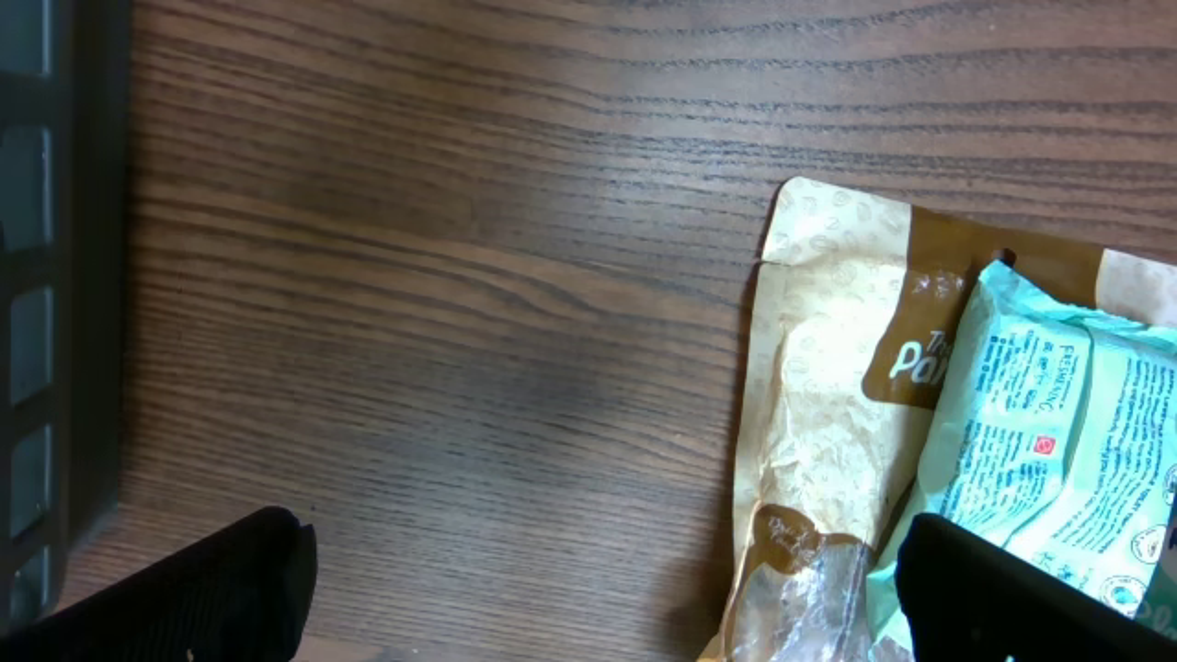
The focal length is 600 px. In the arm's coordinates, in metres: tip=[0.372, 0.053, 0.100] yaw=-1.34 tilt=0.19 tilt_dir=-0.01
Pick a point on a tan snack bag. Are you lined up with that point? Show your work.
Tan snack bag: pixel (872, 265)
Where the gripper would land: (572, 348)
Offset right in the image ≈ 0.094 m
Offset up in the image ≈ 0.029 m
Image right, in the arm's axes = (cos(yaw), sin(yaw)) = (cos(-1.34), sin(-1.34)) = (0.229, -0.973)
Image up, in the arm's axes = (-sin(yaw), cos(yaw)) = (0.973, 0.229)
Move = offset right × image right + offset up × image up = 0.094 × (0.229, -0.973) + 0.029 × (0.973, 0.229) = (0.050, -0.085) m
Target = tip + move = (0.372, 0.053) + (0.050, -0.085) = (0.422, -0.032) m
Length of the move = √(0.050² + (-0.085)²) = 0.099 m
Lined up (within 0.02 m)? 0.099 ≥ 0.02, so no
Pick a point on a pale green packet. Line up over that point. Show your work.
Pale green packet: pixel (1049, 460)
Where the gripper would land: (572, 348)
Offset right in the image ≈ 0.140 m
Offset up in the image ≈ -0.024 m
Image right, in the arm's axes = (cos(yaw), sin(yaw)) = (cos(-1.34), sin(-1.34)) = (0.229, -0.973)
Image up, in the arm's axes = (-sin(yaw), cos(yaw)) = (0.973, 0.229)
Move = offset right × image right + offset up × image up = 0.140 × (0.229, -0.973) + (-0.024) × (0.973, 0.229) = (0.009, -0.142) m
Target = tip + move = (0.372, 0.053) + (0.009, -0.142) = (0.381, -0.089) m
Length of the move = √(0.009² + (-0.142)²) = 0.142 m
Lined up already (within 0.02 m)? 0.142 ≥ 0.02, so no
